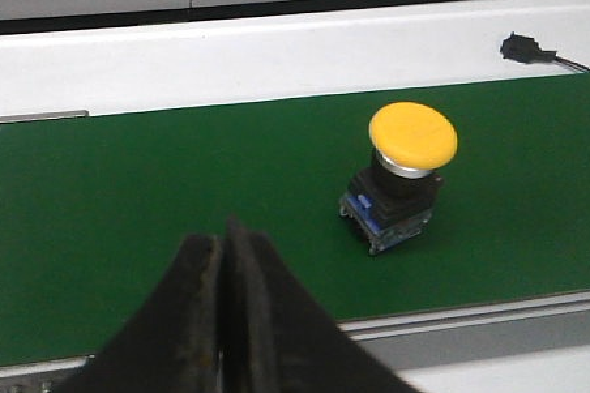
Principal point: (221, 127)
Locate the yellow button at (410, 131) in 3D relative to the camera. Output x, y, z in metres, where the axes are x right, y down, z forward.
[0.085, 0.002, 0.287]

